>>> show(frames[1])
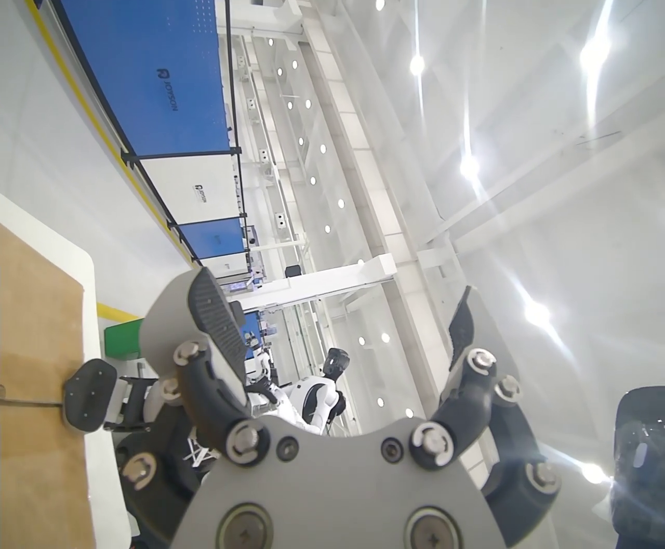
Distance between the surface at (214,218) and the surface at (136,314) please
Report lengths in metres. It comes to 2.08 m.
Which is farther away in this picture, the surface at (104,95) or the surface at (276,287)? The surface at (276,287) is more distant.
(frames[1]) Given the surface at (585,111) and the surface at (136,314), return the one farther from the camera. the surface at (585,111)
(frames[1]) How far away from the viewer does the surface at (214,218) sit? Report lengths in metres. Looks like 3.82 m.
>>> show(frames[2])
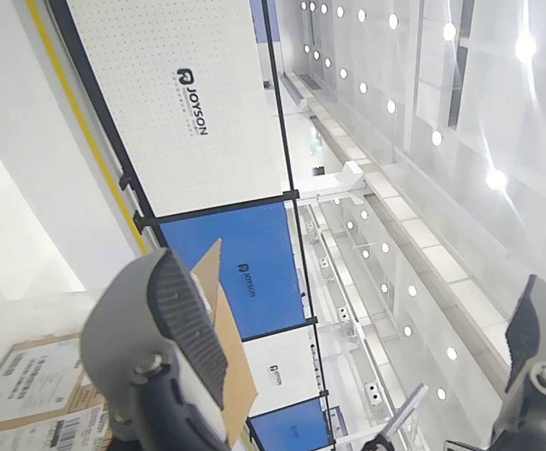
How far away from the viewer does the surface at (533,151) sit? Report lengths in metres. I'd say 4.43 m.
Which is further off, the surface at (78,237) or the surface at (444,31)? My answer is the surface at (444,31).
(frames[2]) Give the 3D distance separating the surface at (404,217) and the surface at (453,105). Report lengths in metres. ~2.51 m
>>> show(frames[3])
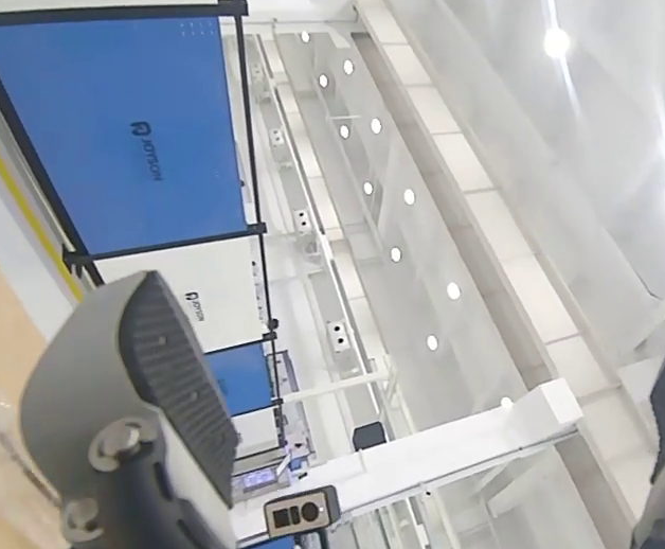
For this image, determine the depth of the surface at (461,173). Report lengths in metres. Roughly 6.45 m from the viewpoint.
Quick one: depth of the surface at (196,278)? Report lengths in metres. Looks like 3.74 m.
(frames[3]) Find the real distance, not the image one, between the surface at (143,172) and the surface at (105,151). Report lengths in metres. Best guess: 0.22 m.
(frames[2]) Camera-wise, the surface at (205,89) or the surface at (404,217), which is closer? The surface at (205,89) sits closer.
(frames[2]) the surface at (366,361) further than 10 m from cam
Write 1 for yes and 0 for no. 0
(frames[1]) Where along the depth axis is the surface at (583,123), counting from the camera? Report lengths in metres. It's 2.89 m away.
